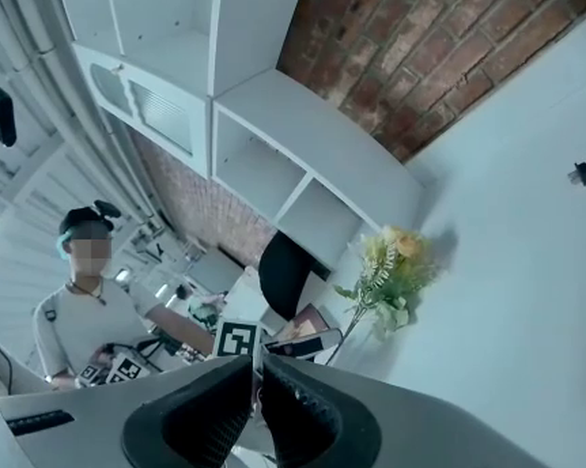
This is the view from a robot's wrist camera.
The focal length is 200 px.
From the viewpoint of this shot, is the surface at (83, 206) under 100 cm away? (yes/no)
no
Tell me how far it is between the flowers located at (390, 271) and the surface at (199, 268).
roughly 234.1 cm
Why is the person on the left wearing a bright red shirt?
The person's shirt is actually white or pale, not bright red.
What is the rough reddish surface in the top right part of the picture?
A brick wall
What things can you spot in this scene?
A person in a cap, white shelving, a brick wall, a bunch of flowers, black-and-white square markers and a dark gripper.
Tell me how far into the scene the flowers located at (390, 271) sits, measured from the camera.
roughly 29.5 cm
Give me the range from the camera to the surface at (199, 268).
roughly 224.1 cm
